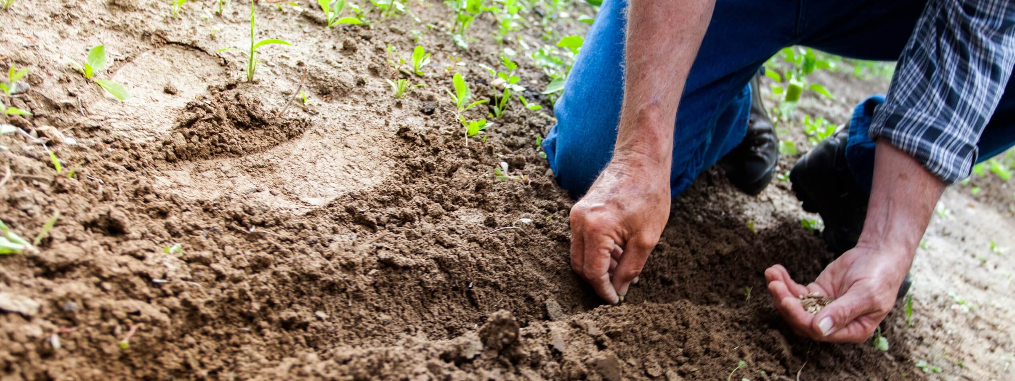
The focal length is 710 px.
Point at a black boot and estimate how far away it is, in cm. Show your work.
Pixel: (834, 194)
Edges: (814, 148), (897, 296)
Apparent size = √((897 − 814)² + (296 − 148)²) = 170 px
Real size ≈ 18.0 cm
Depth = focal length × real size / apparent size = 710 × 18.0 / 170 = 75.2 cm
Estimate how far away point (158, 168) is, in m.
0.52
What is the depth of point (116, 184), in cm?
48.5
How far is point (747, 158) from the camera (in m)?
0.82
